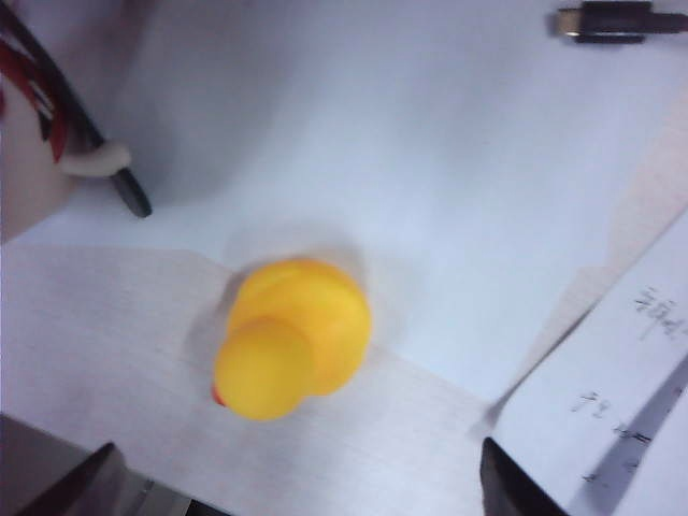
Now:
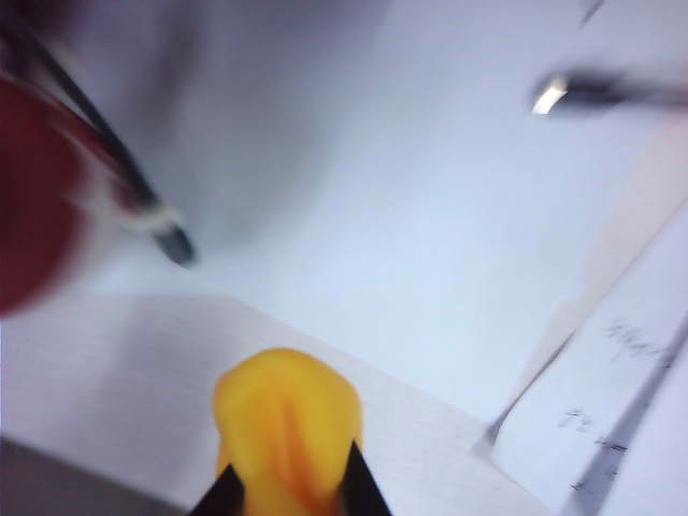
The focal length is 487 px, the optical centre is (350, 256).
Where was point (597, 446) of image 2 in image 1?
[616, 435]
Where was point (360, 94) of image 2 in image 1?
[343, 21]
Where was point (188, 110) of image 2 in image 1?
[149, 45]
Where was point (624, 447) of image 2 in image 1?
[648, 438]
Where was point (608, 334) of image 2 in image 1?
[637, 307]
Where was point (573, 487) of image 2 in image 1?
[585, 478]
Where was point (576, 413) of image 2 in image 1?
[593, 396]
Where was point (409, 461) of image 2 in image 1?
[398, 441]
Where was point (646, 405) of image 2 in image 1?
[678, 391]
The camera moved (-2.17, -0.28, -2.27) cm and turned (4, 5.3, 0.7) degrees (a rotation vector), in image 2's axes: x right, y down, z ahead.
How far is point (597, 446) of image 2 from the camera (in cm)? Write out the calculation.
In image 1: (616, 435)
Lens distortion: small
Corrected for the turn = (616, 435) rotated by (-4, -5.3, -0.7) degrees = (569, 463)
Disparity in x = 569 - 597 = -28 px
Pixels from centre = 569 - 350 = 219 px
Depth = (focal length * move right - pixels from centre * move ahead) / disparity = (487 * (-2.17) - 219 * (-2.27)) / (-28) = (-1056.79 - (-497.13)) / (-28) = -559.66 / (-28) = 20.0 cm
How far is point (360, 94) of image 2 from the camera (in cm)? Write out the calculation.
In image 1: (343, 21)
Lens distortion: small
Corrected for the turn = (343, 21) rotated by (-4, -5.3, -0.7) degrees = (296, 61)
Disparity in x = 296 - 360 = -64 px
Pixels from centre = 296 - 350 = -54 px
Depth = (focal length * move right - pixels from centre * move ahead) / disparity = (487 * (-2.17) - (-54) * (-2.27)) / (-64) = (-1056.79 - 122.58) / (-64) = -1179.37 / (-64) = 18.4 cm
